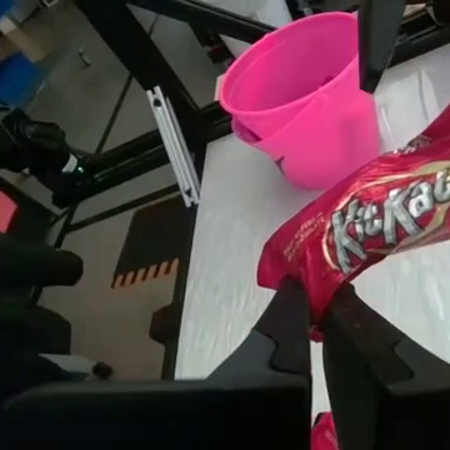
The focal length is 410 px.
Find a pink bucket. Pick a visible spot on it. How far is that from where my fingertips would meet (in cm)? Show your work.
Where the fingertips would meet: pixel (322, 295), depth ≈ 10.9 cm
Pink bucket: pixel (328, 144), depth ≈ 36.1 cm
Ahead = object depth − fingertip depth = 36.1 − 10.9 = 25.2 cm
Right of the fingertips ≈ 3.0 cm
Down from the fingertips ≈ -9.1 cm
Straight-line distance = √(ahead² + right² + down²) = √(25.2² + 3.0² + (-9.1)²) = 27.0 cm
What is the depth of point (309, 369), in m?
0.063
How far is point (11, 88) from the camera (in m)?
3.370
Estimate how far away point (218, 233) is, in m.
0.447
